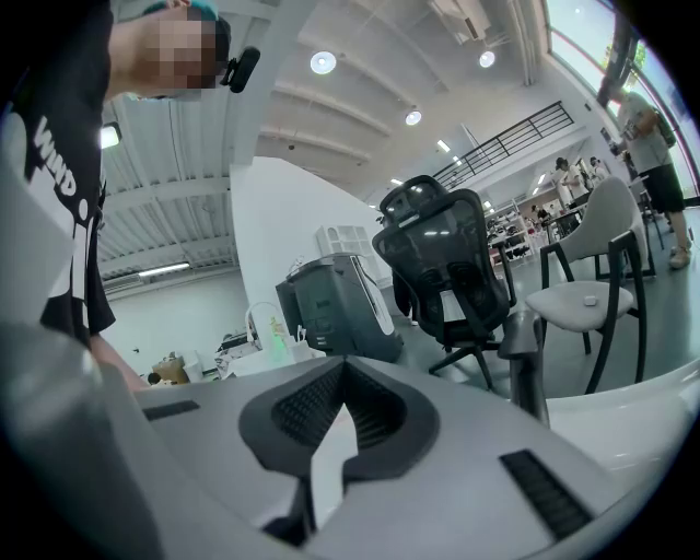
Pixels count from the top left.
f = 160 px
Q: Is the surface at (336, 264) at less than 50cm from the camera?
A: No
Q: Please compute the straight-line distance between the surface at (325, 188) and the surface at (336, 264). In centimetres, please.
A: About 274.8cm
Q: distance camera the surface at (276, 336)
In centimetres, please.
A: About 110.0cm
